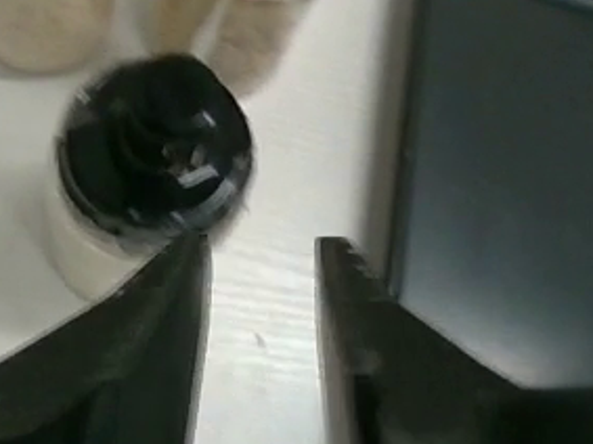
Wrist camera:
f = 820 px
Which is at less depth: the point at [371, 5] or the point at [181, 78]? The point at [181, 78].
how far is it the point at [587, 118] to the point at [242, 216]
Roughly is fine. Around 19 centimetres, point to point.
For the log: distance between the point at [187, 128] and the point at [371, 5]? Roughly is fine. roughly 22 centimetres
